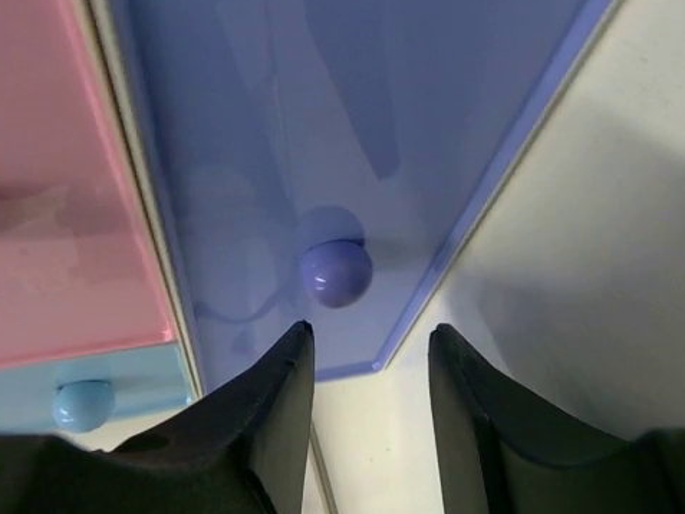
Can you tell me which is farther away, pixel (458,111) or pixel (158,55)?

pixel (458,111)

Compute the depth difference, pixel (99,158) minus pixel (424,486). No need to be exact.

-125 mm

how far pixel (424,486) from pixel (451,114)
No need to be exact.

164 mm

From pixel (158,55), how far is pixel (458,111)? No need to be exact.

56 mm

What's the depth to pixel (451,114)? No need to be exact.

111 mm

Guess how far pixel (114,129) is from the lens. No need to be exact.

93 mm

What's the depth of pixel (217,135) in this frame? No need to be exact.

102 mm

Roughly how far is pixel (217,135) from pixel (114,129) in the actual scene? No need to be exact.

17 mm

